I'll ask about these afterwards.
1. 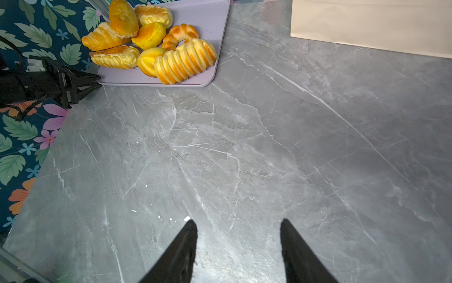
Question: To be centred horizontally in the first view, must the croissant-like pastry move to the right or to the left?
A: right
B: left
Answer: A

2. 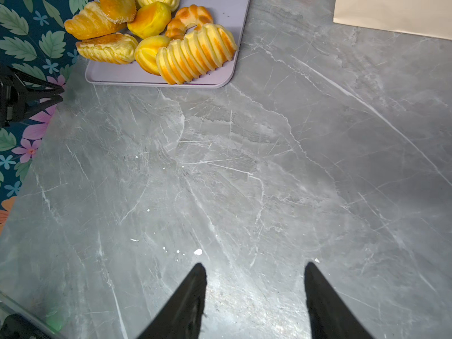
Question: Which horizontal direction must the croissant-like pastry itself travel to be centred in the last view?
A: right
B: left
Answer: A

